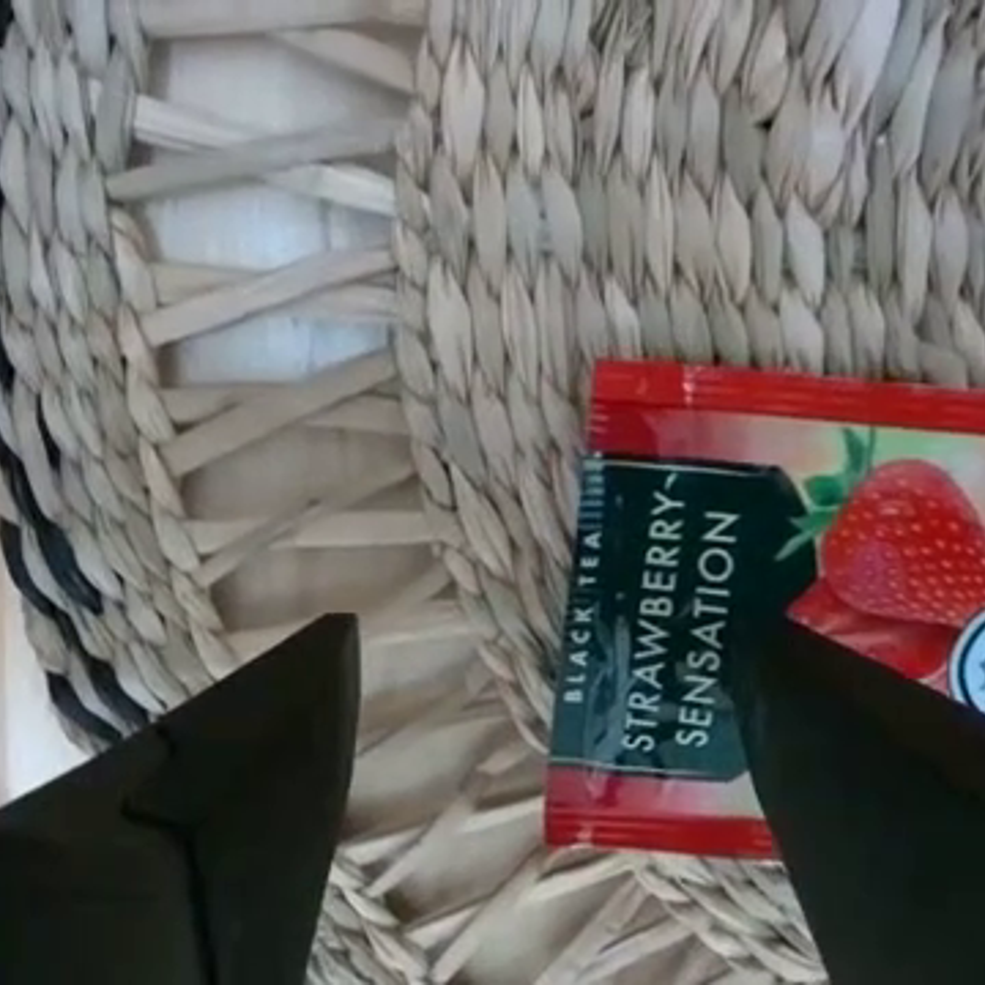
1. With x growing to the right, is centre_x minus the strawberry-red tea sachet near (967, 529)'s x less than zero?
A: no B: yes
B
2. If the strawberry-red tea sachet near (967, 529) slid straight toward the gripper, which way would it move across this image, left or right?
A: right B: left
B
